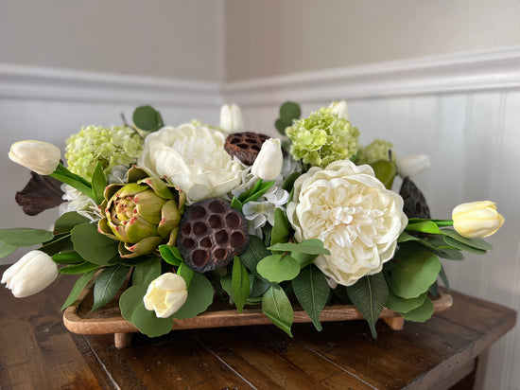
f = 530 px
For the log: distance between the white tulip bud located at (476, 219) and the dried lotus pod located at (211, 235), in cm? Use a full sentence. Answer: The 3D distance between the white tulip bud located at (476, 219) and the dried lotus pod located at (211, 235) comes to 30.8 cm.
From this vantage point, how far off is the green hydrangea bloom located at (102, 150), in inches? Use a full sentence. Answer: From where the picture was taken, the green hydrangea bloom located at (102, 150) is about 28.2 in away.
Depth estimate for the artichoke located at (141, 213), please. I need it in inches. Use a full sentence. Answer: The artichoke located at (141, 213) is at a depth of 24.2 in.
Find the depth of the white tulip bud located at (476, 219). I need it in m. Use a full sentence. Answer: In this image, the depth of the white tulip bud located at (476, 219) is roughly 0.613 m.
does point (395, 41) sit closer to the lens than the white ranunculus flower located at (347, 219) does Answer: no
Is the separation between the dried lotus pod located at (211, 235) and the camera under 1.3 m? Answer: yes
